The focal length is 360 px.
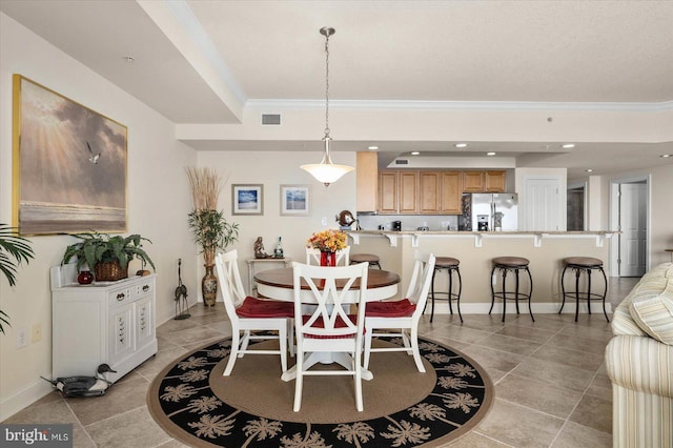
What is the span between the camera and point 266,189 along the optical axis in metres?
5.42

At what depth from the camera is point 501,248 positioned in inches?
189

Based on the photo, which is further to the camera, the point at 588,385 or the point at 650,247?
the point at 650,247

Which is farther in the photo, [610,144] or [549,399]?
[610,144]

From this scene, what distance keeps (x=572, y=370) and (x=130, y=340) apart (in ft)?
11.6

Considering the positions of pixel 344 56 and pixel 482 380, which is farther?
pixel 344 56

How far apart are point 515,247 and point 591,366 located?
204 centimetres

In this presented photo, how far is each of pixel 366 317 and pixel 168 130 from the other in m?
3.41

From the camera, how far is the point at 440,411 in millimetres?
2268

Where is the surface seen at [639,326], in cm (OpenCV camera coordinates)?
(141, 48, 168)

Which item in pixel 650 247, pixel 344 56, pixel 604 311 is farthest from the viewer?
pixel 650 247

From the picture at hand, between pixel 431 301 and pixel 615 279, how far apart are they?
5.23 metres

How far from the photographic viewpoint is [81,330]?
256 centimetres

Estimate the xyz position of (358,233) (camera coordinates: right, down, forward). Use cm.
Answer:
(31, 14, 523)

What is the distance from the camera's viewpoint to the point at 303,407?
2.29 m

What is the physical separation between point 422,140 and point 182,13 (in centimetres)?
310

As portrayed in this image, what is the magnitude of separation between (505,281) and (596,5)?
125 inches

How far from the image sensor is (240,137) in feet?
15.3

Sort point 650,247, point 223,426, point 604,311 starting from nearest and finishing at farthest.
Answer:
point 223,426 → point 604,311 → point 650,247

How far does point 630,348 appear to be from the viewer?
1638 millimetres

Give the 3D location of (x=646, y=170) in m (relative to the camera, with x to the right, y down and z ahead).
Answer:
(6.00, -1.03, 7.02)

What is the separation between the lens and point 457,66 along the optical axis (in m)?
3.57

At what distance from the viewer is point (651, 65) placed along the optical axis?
3520mm
